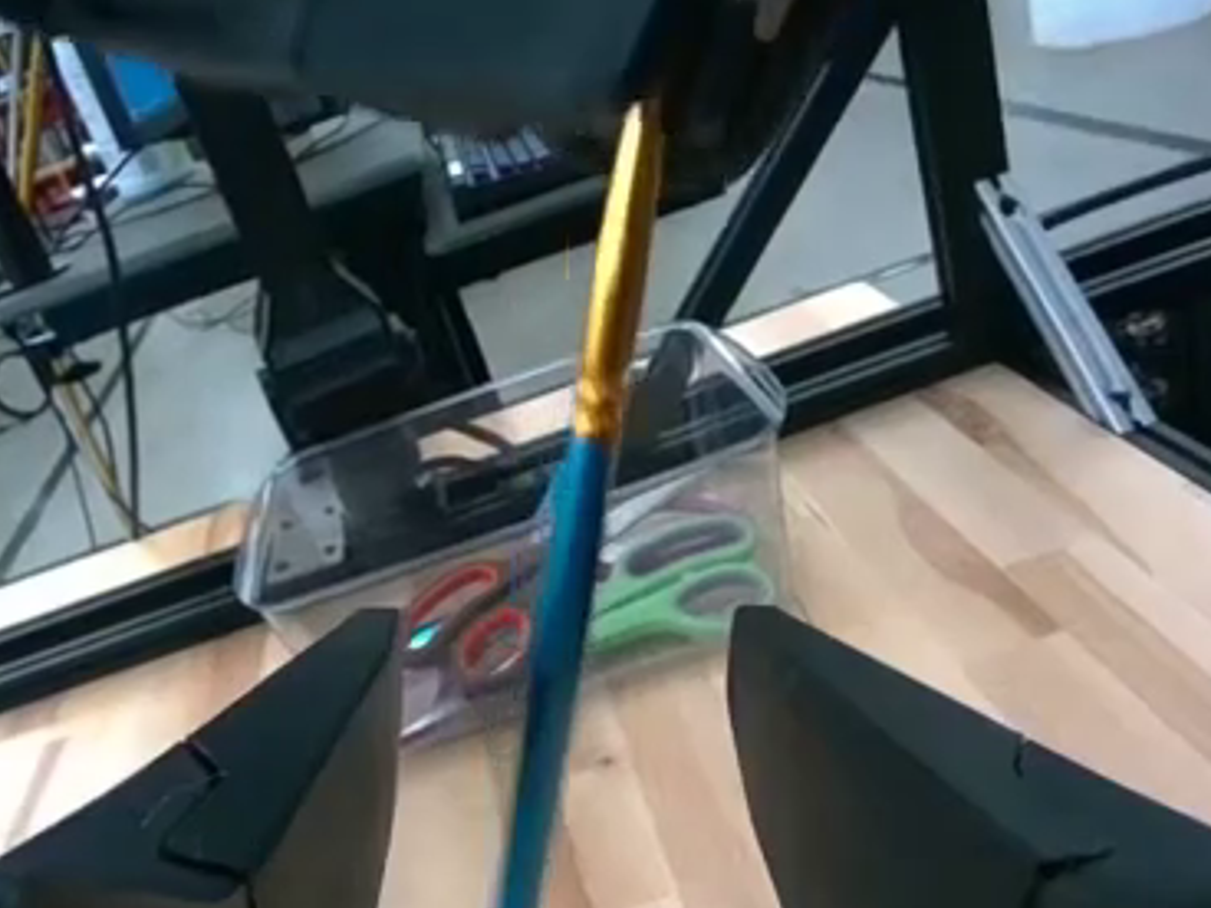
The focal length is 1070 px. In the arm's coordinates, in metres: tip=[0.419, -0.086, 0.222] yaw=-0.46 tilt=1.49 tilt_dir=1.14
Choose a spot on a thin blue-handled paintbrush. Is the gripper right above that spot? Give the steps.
Thin blue-handled paintbrush: at (636, 176)
Spot straight below the gripper: (571, 646)
Error right in the image ≈ 0.018 m
Error up in the image ≈ -0.005 m, after correcting for the viewing angle (in raw pixels, the point is above the landing spot)
Image right, in the arm's axes = (cos(yaw), sin(yaw)) = (cos(-0.46), sin(-0.46)) = (0.896, -0.444)
Image up, in the arm's axes = (-sin(yaw), cos(yaw)) = (0.444, 0.896)
Move = error right × image right + error up × image up = 0.018 × (0.896, -0.444) + (-0.005) × (0.444, 0.896) = (0.014, -0.012) m
Target = tip + move = (0.419, -0.086) + (0.014, -0.012) = (0.433, -0.098) m
Length of the move = √(0.014² + (-0.012)²) = 0.018 m
Lined up (within 0.02 m)? 0.018 < 0.02, so yes
